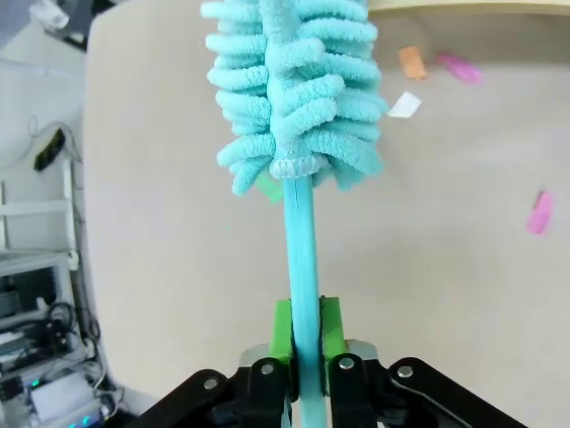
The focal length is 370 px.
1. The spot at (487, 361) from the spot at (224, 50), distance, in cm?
37.4 centimeters
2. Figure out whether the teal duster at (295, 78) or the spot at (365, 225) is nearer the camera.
The teal duster at (295, 78)
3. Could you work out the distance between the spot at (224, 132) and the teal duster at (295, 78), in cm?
30.9 centimeters
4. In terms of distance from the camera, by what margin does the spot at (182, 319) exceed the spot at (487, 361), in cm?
13.8 centimeters
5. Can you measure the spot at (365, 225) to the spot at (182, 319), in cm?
27.1 centimeters
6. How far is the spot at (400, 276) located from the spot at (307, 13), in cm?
29.2 centimeters
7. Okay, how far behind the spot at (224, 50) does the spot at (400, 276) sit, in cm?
23.1 centimeters
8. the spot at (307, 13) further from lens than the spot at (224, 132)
No
